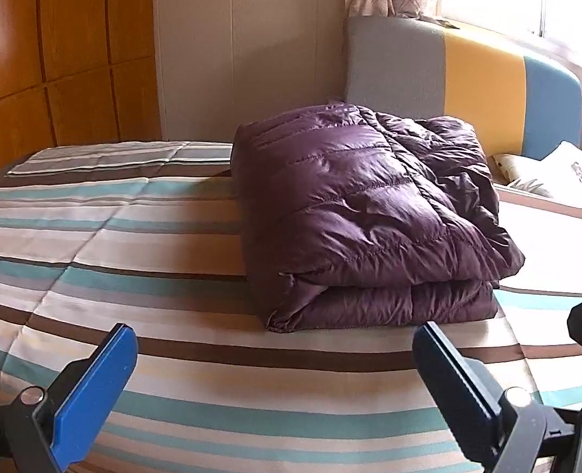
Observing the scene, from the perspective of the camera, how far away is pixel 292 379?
22.5 centimetres

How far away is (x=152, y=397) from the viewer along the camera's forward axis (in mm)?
202

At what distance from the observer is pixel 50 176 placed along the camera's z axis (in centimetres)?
55.7

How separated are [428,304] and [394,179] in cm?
10.9

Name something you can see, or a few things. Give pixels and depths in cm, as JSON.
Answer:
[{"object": "jacket", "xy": [365, 218], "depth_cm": 24.4}, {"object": "striped bedspread", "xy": [164, 391], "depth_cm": 20.7}]

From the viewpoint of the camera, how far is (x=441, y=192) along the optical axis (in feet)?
0.90

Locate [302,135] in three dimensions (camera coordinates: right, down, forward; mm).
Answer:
(14, -109, 352)

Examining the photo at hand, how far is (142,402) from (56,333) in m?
0.12

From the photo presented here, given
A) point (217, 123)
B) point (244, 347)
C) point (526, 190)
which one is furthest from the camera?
point (217, 123)

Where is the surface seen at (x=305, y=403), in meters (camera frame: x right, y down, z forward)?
(0.011, 0.114, 0.208)

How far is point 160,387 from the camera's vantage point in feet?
0.69

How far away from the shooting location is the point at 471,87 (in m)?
1.03

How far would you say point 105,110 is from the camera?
1.17m

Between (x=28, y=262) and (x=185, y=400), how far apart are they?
0.968 feet

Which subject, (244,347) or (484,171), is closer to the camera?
(244,347)

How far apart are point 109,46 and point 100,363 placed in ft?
4.78

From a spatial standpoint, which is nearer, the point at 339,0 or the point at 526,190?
the point at 526,190

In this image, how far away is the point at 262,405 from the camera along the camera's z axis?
206 mm
